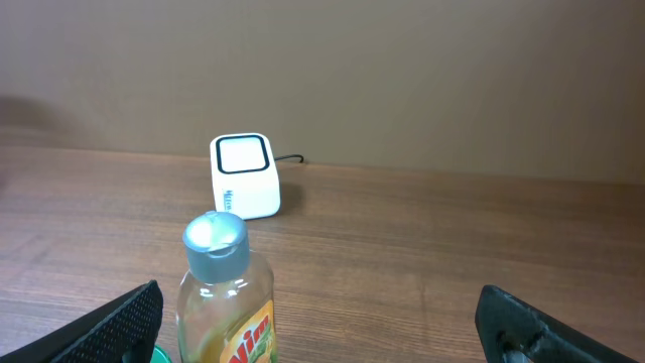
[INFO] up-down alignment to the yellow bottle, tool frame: Down by 5.2 centimeters
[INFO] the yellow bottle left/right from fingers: Left by 4.7 centimeters
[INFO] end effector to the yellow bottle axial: 5.0 centimeters
